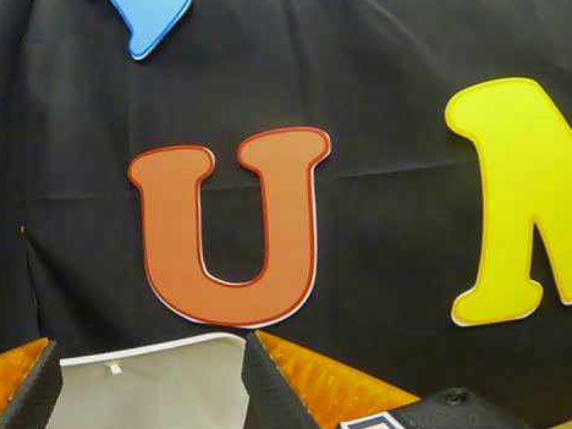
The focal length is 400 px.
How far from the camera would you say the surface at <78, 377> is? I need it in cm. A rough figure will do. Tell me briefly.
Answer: The surface at <78, 377> has a depth from the camera of 16 centimetres.
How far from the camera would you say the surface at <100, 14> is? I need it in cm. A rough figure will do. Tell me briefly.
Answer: The surface at <100, 14> has a depth from the camera of 58 centimetres.
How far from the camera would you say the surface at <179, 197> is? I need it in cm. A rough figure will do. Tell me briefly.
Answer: The surface at <179, 197> has a depth from the camera of 54 centimetres.
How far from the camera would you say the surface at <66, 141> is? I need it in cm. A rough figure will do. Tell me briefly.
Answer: The surface at <66, 141> has a depth from the camera of 59 centimetres.
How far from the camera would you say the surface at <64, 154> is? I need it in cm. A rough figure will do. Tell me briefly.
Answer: The surface at <64, 154> has a depth from the camera of 59 centimetres.
